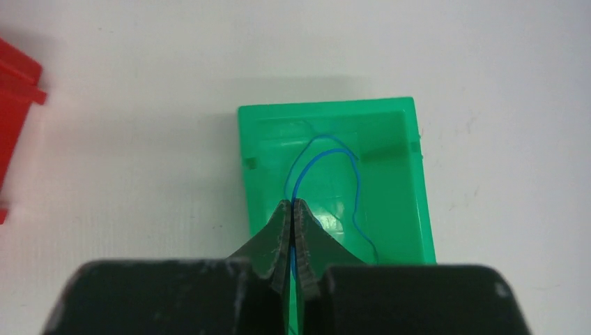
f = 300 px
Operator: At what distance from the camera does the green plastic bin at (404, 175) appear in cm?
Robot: Somewhere near 21.0cm.
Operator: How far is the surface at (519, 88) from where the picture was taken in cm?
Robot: About 32.8cm from the camera.
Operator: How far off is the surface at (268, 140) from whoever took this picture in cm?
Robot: That's 26.0cm.
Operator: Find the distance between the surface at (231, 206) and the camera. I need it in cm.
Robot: The camera is 25.1cm from the surface at (231, 206).
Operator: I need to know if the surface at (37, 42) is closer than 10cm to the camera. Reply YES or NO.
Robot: NO.
